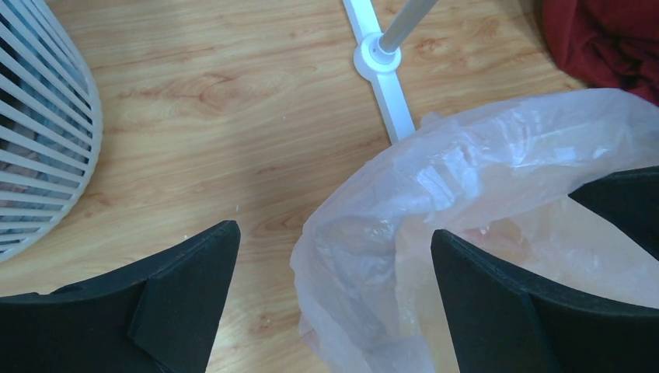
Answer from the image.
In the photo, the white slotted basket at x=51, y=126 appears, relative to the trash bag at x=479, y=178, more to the left.
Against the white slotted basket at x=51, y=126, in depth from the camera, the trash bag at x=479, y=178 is closer.
